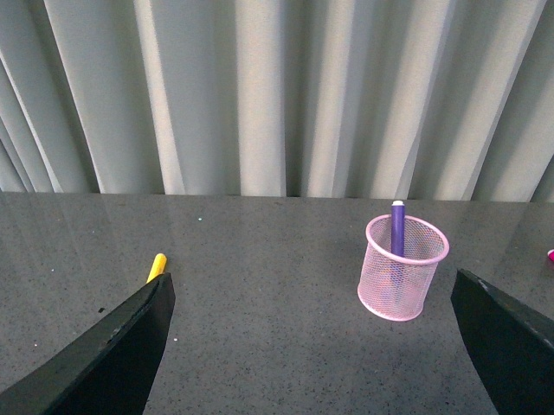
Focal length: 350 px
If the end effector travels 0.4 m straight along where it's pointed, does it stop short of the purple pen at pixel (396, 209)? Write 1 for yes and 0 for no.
0
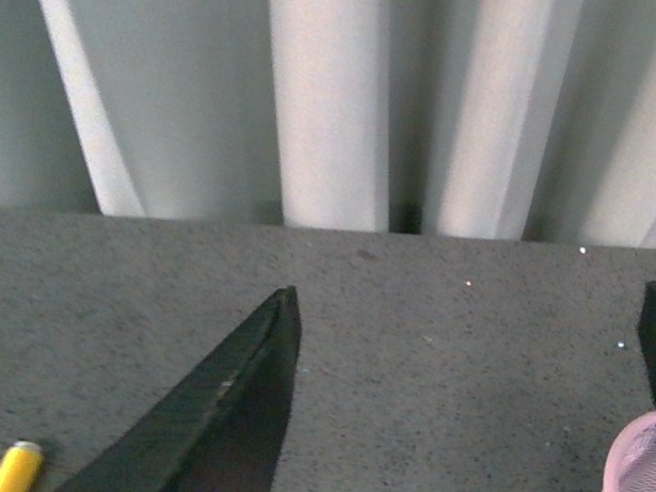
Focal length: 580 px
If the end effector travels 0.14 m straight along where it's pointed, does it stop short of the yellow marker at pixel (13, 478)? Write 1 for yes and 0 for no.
0
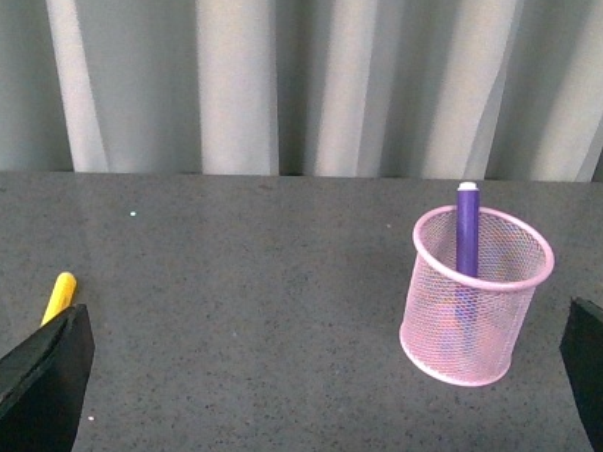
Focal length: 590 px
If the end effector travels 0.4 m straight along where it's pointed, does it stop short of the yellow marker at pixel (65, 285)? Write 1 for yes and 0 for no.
0
